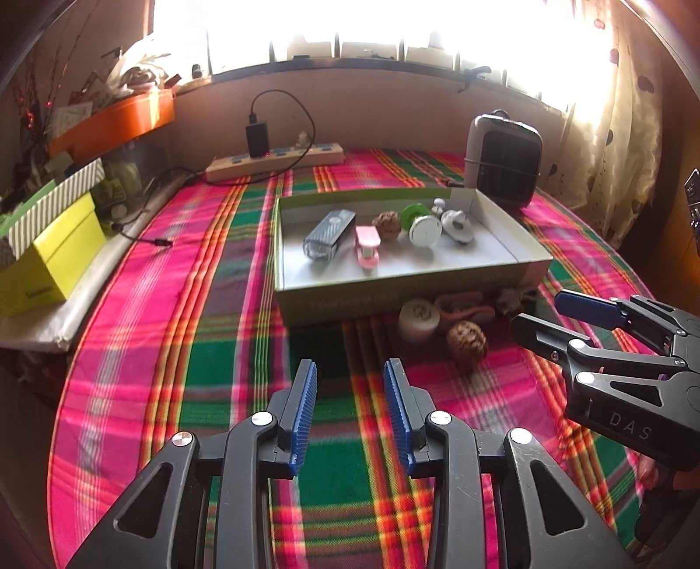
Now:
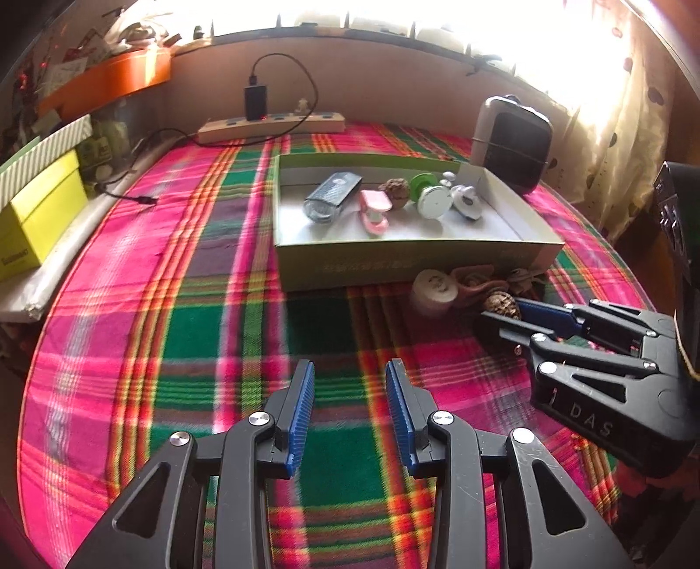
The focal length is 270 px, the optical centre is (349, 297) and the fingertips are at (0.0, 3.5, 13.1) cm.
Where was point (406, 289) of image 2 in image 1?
[395, 319]
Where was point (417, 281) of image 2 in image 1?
[403, 312]
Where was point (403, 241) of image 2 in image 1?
[389, 277]
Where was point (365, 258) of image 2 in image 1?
[358, 293]
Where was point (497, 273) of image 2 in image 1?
[485, 295]
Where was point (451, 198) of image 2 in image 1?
[441, 225]
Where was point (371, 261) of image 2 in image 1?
[363, 295]
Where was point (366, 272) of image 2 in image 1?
[359, 305]
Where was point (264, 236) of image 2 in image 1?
[269, 275]
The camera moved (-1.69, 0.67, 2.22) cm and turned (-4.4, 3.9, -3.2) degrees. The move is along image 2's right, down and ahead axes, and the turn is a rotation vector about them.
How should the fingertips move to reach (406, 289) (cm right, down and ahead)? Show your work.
In image 1: (395, 319)
Lens distortion: small
With the camera's turn undone = (395, 319) rotated by (4.4, -3.9, 3.2) degrees = (375, 300)
Disparity in x = 375 - 406 = -31 px
Pixels from centre = 375 - 349 = 26 px
Depth = (focal length * move right - pixels from centre * move ahead) / disparity = (270 * (-1.69) - 26 * 2.22) / (-31) = (-456.3 - 57.72) / (-31) = -514.02 / (-31) = 16.6 cm
Right of the camera = (x - centre x) * depth / focal length = (406 - 349) * 16.6 / 270 = 3.5 cm
Down from the camera = (y - centre y) * depth / focal length = (289 - 297) * 16.6 / 270 = -0.5 cm
From the fingertips = (right, down, depth) - fingertips = (3.5, -0.5, 16.6) - (0.0, 3.5, 13.1) = (3.5, -4.0, 3.5) cm
If I closed now, would that point be between the fingertips? no
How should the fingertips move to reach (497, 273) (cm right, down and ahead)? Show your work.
In image 1: (485, 295)
Lens distortion: too large to triangulate
Depth by eye ~ 18.2 cm
Right of the camera ~ 11.2 cm
Down from the camera ~ -1.8 cm
From the fingertips = (right, down, depth) - fingertips = (11.2, -1.8, 18.2) - (0.0, 3.5, 13.1) = (11.2, -5.3, 5.1) cm
If I closed now, would that point be between the fingertips? no
